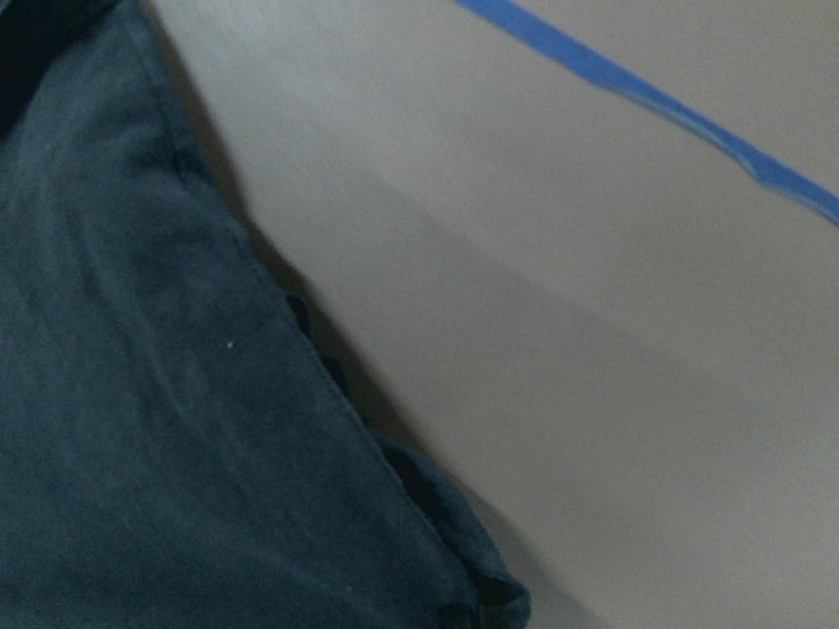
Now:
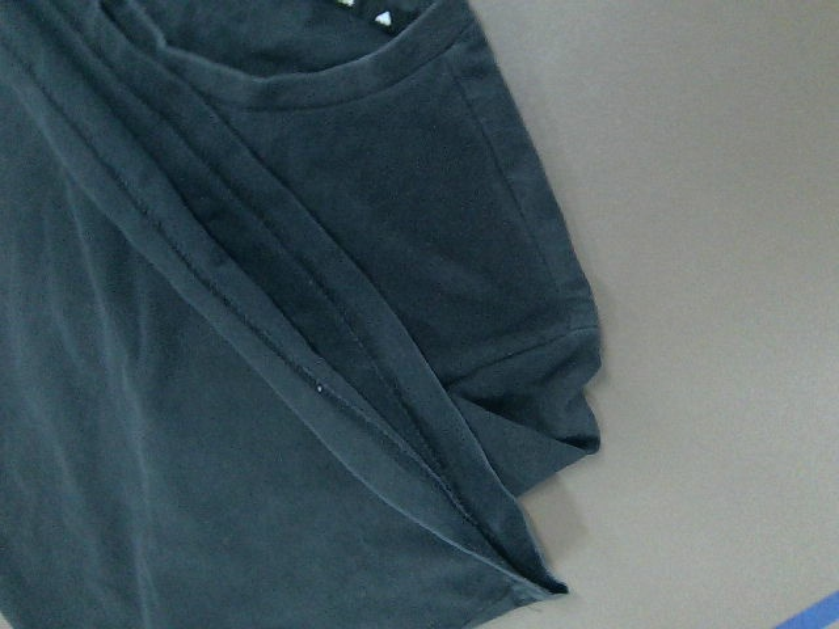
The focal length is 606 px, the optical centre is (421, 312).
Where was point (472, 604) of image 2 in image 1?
out of view
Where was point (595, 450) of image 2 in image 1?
out of view
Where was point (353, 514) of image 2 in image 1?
out of view
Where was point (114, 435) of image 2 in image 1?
out of view
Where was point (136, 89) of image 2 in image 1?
out of view
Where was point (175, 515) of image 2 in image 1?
out of view
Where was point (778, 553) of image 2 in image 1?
out of view
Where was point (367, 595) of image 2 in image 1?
out of view
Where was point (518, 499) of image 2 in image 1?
out of view
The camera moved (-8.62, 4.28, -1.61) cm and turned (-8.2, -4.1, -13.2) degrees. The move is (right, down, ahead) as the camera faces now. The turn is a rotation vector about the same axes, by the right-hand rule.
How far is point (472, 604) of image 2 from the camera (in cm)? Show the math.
Match in image 1: out of view, so can't triangulate
Depth by eye ~ 27.4 cm
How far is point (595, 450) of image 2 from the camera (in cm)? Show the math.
Match in image 1: out of view, so can't triangulate
Depth by eye ~ 25.4 cm
